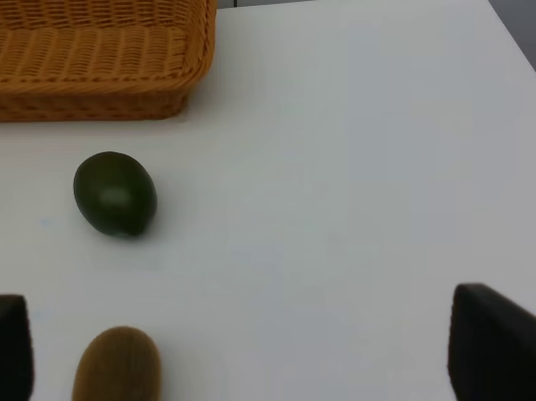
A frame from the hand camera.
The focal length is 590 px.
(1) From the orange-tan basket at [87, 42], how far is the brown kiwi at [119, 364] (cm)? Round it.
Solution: 41
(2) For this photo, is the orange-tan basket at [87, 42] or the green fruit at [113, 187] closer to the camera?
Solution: green fruit
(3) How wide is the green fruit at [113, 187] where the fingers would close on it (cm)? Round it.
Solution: 6
